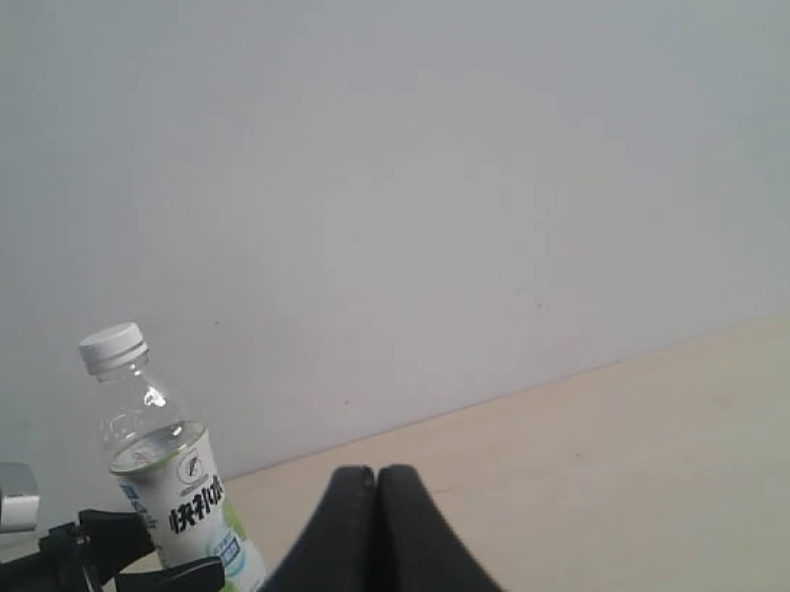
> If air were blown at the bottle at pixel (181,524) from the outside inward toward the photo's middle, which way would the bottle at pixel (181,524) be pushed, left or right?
right
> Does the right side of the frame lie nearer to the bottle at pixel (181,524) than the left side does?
no
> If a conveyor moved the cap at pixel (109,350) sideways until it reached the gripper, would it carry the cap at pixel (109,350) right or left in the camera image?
right
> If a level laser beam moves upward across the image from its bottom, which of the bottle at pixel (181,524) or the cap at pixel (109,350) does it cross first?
the bottle
